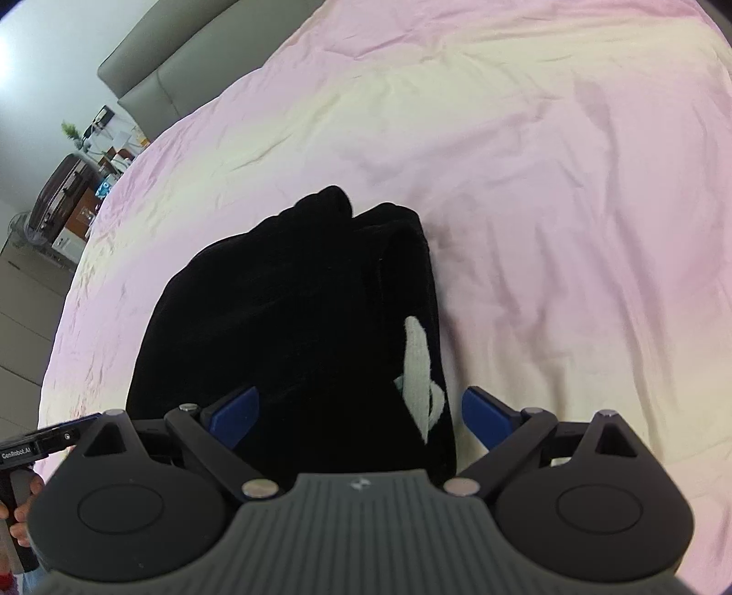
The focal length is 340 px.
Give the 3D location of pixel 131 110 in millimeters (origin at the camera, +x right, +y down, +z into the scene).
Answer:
(-972, -836, 987)

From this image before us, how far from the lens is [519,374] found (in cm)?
19.6

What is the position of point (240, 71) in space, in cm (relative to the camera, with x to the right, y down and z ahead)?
(-38.8, -75.0, 81.7)

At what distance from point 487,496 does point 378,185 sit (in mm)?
301

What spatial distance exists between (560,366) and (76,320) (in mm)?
900

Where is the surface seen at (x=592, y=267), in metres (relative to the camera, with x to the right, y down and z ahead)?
(0.153, -0.030, 0.190)

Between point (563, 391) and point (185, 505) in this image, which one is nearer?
point (185, 505)

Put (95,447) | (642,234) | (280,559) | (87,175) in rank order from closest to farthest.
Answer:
(280,559), (95,447), (642,234), (87,175)

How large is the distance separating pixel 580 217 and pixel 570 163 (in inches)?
2.26

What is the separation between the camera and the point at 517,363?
198 mm

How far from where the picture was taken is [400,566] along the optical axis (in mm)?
40

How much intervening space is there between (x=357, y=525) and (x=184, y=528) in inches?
1.18

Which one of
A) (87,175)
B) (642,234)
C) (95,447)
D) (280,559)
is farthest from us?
(87,175)

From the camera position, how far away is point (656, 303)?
0.517ft

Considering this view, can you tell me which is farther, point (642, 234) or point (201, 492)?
point (642, 234)

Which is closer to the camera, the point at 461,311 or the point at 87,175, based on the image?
the point at 461,311

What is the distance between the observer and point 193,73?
84.1 centimetres

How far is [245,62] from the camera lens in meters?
0.790

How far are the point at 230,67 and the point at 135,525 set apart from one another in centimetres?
118.0

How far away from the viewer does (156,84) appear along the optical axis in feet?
2.897

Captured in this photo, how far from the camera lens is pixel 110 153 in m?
1.271

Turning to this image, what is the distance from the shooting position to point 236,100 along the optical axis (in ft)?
1.909

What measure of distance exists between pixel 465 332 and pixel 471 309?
1.7cm
